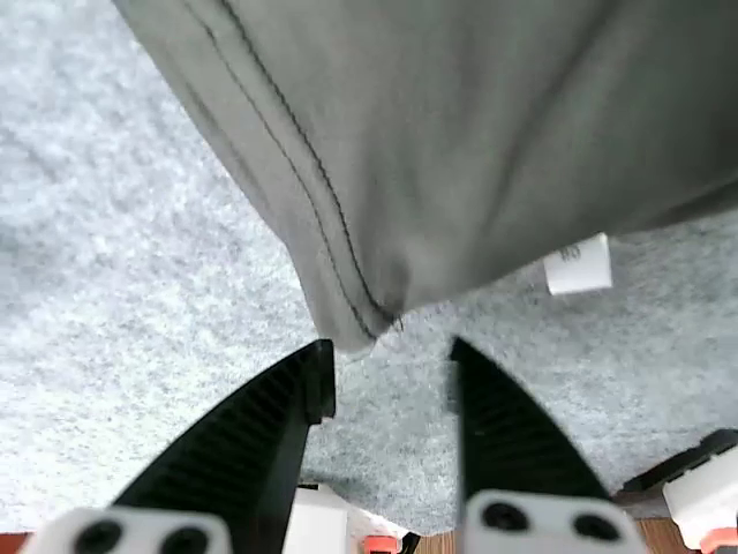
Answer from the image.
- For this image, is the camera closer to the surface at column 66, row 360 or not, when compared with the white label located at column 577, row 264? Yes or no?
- no
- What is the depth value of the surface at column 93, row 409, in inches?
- 9.3 inches
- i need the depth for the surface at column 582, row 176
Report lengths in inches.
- 5.2 inches
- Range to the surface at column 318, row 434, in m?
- 0.238 metres
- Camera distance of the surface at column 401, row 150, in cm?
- 13.2 centimetres
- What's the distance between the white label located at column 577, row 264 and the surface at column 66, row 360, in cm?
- 19.3 centimetres
